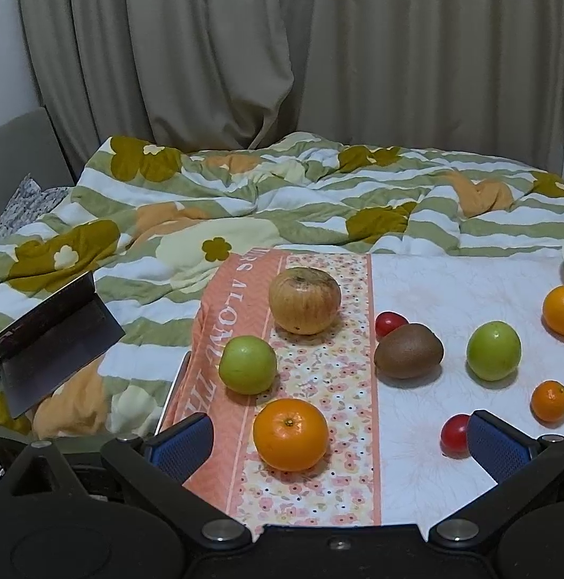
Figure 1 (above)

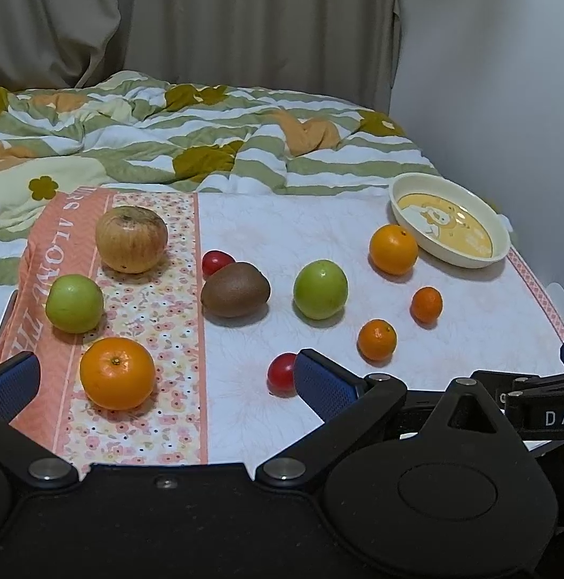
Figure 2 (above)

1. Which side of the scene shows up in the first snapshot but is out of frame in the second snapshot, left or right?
left
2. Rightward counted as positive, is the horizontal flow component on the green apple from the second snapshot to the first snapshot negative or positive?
positive
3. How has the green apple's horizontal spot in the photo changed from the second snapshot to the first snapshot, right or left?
right
